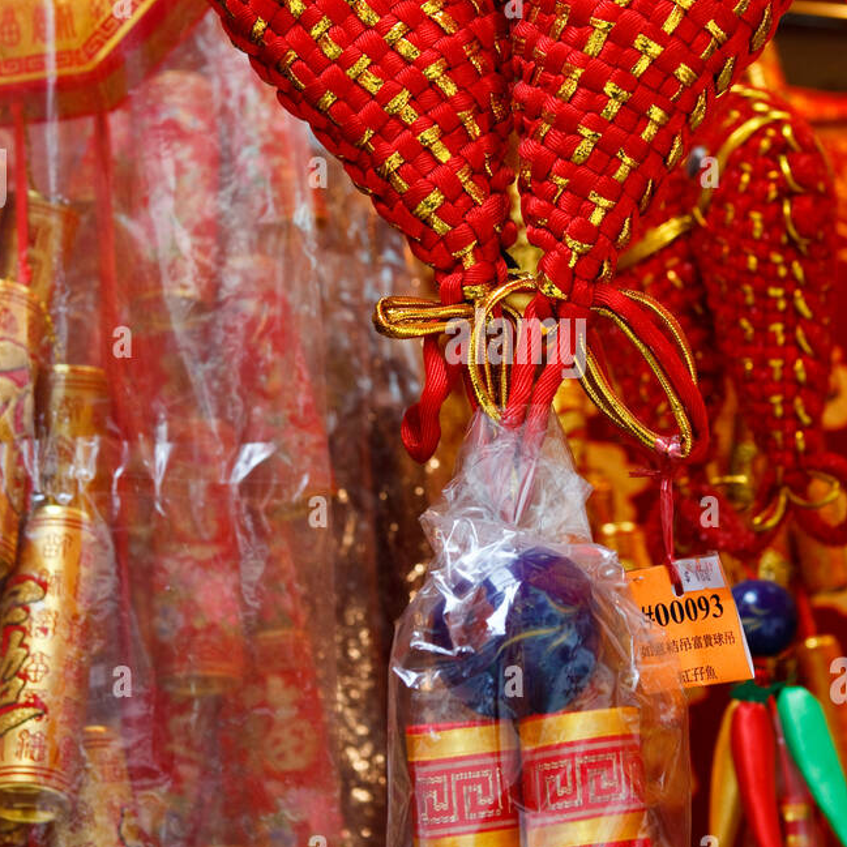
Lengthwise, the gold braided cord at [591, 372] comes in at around 0.085 meters.
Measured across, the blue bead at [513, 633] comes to 0.044 meters.
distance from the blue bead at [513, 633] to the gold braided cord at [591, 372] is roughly 0.077 meters
